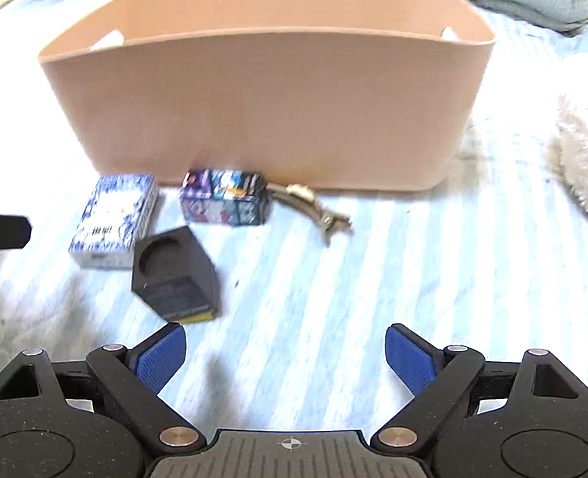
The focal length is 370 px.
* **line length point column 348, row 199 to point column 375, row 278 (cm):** 6.2
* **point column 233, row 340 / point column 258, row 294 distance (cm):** 3.0
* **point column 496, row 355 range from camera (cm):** 17.8
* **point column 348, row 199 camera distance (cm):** 24.6
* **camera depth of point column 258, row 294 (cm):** 20.5
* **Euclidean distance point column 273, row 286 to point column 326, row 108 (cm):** 10.2
